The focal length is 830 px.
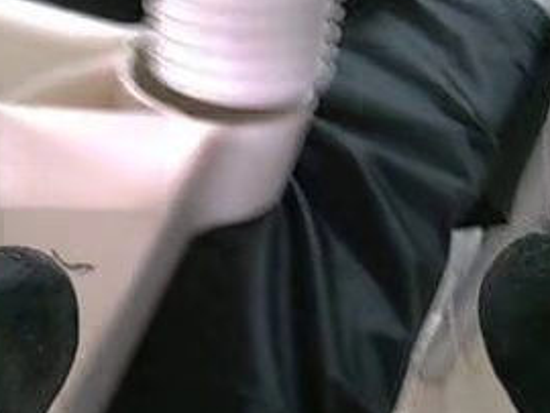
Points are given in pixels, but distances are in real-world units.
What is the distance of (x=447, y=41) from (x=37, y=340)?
34.0 centimetres

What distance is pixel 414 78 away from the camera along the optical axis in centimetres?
35.8

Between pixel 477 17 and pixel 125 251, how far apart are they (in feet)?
0.947

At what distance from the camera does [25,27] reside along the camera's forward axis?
25.9 centimetres

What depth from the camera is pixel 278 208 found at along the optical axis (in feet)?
0.831

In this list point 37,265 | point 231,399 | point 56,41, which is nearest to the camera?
point 37,265

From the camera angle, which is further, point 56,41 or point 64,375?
point 56,41

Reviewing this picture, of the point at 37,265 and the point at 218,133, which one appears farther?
the point at 218,133

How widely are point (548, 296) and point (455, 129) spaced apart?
0.809ft

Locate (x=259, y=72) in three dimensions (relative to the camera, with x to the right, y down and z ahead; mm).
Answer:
(-4, -36, 226)

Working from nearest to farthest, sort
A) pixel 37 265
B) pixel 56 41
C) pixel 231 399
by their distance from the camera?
pixel 37 265
pixel 231 399
pixel 56 41

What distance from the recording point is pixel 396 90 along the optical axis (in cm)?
34.4

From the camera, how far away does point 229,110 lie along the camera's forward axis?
0.229 m

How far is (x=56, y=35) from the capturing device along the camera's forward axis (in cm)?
26.0

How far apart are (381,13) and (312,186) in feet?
0.514

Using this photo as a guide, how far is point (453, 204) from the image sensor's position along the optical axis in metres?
0.291

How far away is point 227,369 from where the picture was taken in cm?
19.3

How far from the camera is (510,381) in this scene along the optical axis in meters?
0.098

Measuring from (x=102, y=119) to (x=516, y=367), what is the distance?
140 mm

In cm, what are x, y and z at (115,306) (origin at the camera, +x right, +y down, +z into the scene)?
(-3.4, 2.1, 17.3)

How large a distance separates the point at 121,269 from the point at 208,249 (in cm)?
4.8

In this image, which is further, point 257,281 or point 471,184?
point 471,184

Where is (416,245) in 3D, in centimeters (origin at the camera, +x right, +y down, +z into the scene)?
(4.4, 1.2, 26.6)
